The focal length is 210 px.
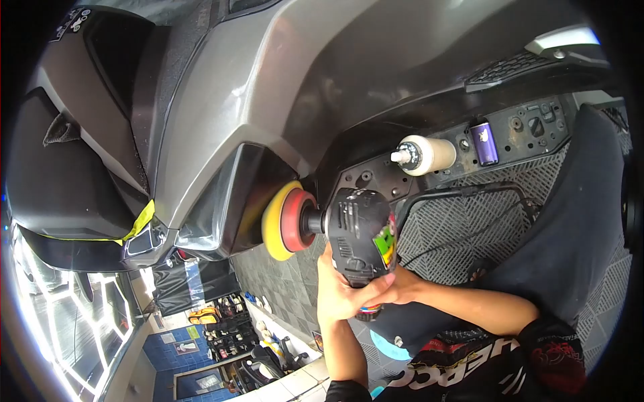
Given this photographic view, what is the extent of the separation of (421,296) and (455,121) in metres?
0.307

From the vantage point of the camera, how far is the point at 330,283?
25.4 cm

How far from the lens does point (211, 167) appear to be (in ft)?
0.476

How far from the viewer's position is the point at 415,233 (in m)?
0.736

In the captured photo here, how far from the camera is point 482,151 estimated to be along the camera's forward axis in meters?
0.296

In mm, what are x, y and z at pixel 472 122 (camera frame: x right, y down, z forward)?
(279, -148, 291)

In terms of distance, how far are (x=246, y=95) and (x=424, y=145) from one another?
24.8cm

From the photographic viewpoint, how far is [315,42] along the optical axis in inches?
4.57

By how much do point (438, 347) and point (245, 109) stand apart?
0.450 meters

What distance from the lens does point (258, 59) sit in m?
0.109

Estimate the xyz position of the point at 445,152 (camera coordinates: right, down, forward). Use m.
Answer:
(0.213, -0.084, 0.306)

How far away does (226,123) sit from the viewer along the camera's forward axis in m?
0.131

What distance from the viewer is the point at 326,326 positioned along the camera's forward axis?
0.266 m

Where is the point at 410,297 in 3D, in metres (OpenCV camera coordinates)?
(0.130, 0.143, 0.264)

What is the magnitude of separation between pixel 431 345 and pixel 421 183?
0.329 meters

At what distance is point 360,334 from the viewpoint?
102.7 cm

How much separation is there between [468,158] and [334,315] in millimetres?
370
